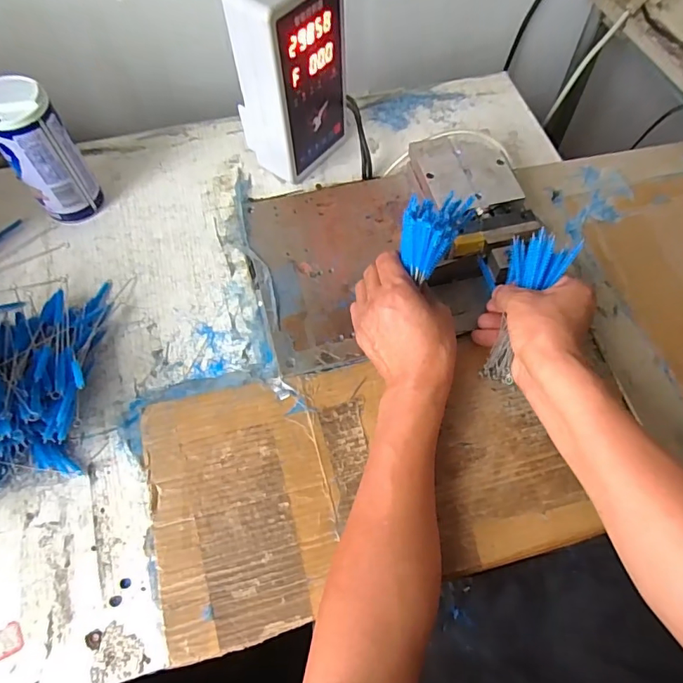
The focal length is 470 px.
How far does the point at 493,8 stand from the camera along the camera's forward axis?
80.2 cm

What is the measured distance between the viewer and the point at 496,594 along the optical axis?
1.420 feet

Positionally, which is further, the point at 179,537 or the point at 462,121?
the point at 462,121

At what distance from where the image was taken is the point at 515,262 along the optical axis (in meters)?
0.463

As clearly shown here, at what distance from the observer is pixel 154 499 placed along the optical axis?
40.9 centimetres

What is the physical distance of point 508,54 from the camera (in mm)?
852

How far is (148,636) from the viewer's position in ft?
1.164

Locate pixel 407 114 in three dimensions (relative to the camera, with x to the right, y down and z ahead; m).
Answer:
(0.093, -0.294, 0.672)

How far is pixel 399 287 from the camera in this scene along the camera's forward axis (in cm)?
40.3

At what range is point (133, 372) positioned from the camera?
478mm

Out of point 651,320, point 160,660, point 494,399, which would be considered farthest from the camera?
point 651,320

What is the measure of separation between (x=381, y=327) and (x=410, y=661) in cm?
25.8

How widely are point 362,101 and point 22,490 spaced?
1.977 ft

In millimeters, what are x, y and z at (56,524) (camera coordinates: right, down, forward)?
(-243, 160, 404)

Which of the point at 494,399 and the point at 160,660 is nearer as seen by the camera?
the point at 160,660

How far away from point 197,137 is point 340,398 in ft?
1.346

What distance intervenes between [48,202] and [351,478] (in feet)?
1.459

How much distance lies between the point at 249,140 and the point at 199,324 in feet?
0.769

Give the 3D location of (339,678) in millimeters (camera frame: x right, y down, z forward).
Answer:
(-1, 217, 275)

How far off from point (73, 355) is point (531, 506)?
1.432ft

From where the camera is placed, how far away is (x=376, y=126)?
0.657 m

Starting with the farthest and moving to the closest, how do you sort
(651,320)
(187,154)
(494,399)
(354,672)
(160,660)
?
(187,154) → (651,320) → (494,399) → (160,660) → (354,672)

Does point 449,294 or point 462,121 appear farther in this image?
point 462,121
